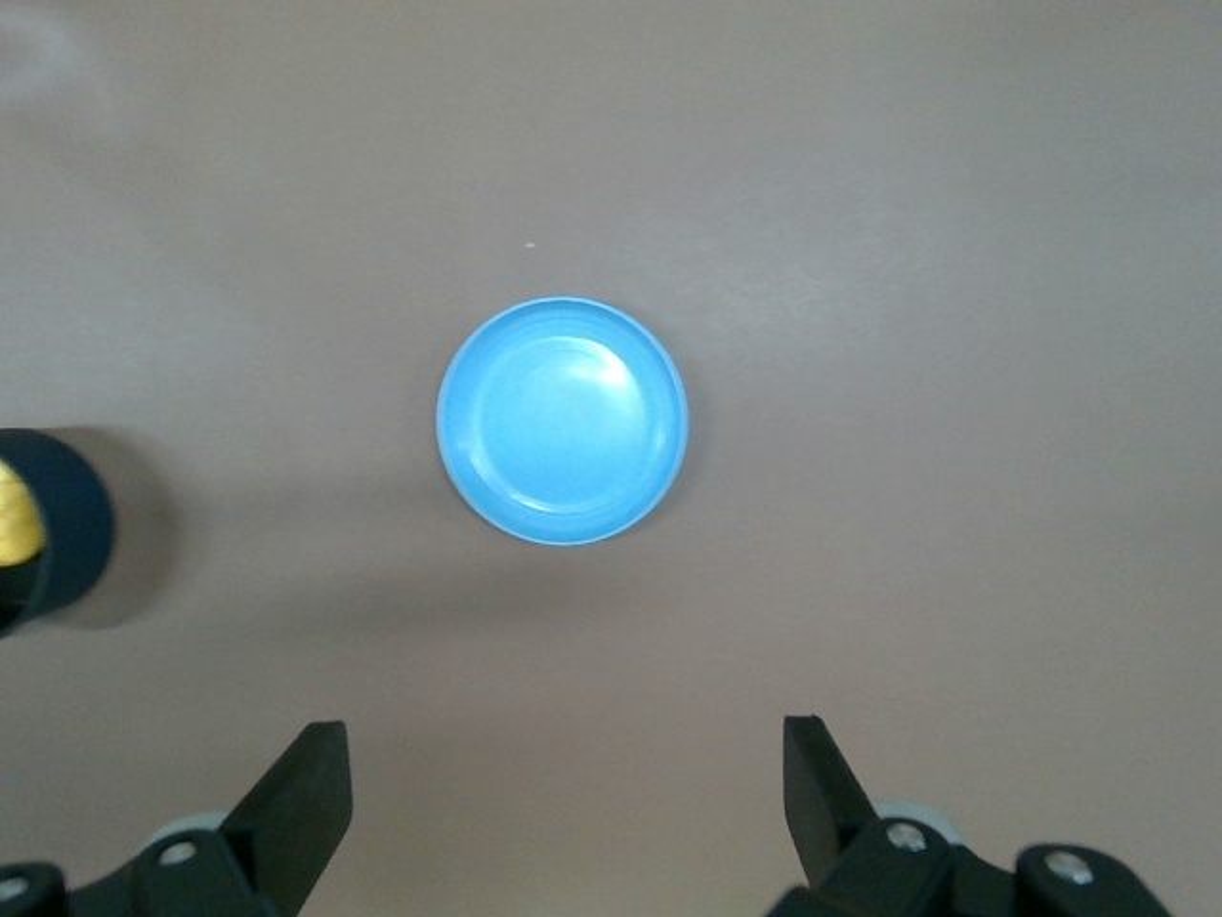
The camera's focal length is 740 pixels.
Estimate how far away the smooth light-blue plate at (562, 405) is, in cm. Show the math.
Real size ≈ 19.8 cm
Edge pixels: (438, 421), (686, 421)
Size in the image = 686 − 438 = 248 px
Depth = focal length × real size ÷ size in the image = 740 × 19.8 ÷ 248 = 59.1 cm
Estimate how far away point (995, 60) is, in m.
0.572
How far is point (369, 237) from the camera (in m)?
0.594
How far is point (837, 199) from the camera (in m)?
0.585
